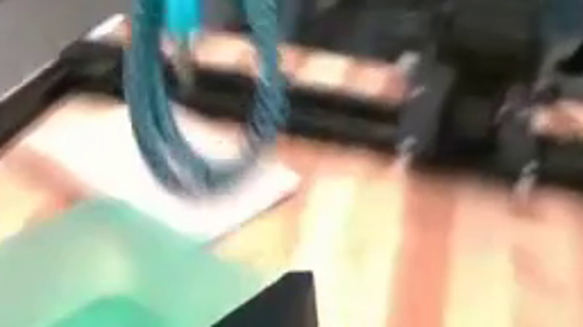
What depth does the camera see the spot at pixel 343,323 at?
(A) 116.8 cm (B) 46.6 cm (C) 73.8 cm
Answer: B
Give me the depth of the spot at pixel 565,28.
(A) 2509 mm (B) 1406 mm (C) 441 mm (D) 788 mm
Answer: A
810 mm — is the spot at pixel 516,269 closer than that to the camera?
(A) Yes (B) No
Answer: A
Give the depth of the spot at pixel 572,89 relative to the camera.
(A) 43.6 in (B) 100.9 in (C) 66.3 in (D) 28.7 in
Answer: B
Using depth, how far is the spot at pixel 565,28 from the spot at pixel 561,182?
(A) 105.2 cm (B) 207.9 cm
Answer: B
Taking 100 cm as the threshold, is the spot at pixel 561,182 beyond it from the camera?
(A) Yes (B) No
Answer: B
